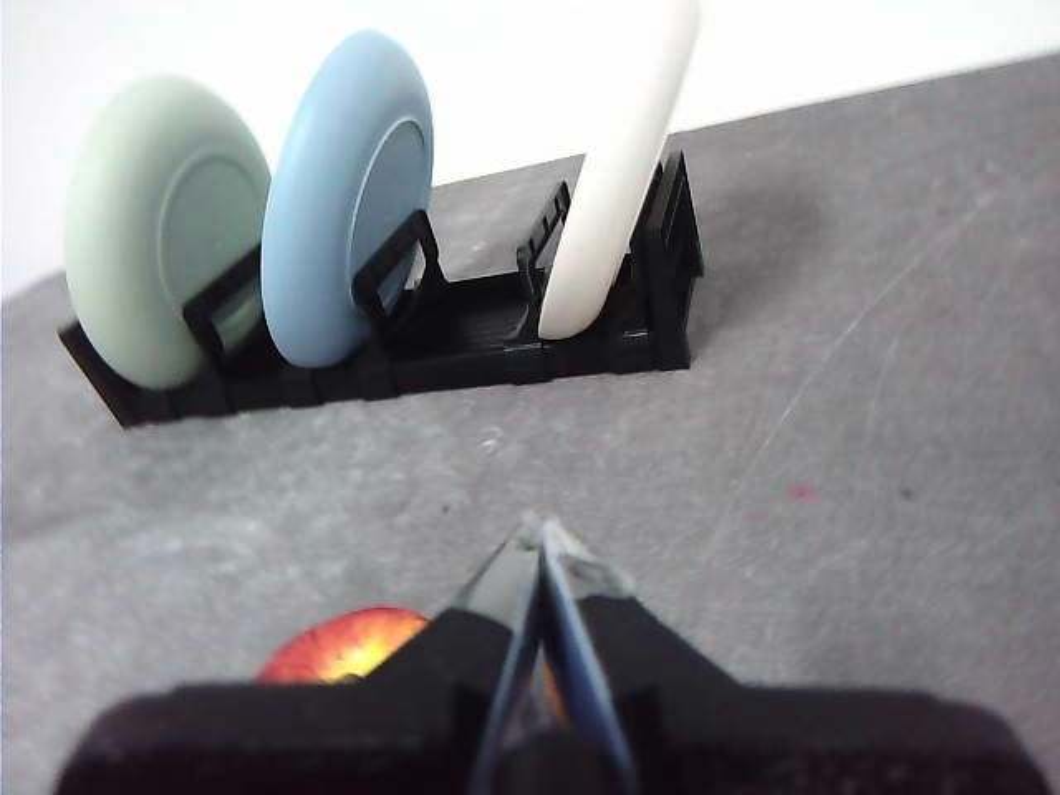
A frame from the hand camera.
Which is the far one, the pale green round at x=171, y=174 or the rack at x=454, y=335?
the rack
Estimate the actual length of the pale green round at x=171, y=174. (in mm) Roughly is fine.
about 170 millimeters
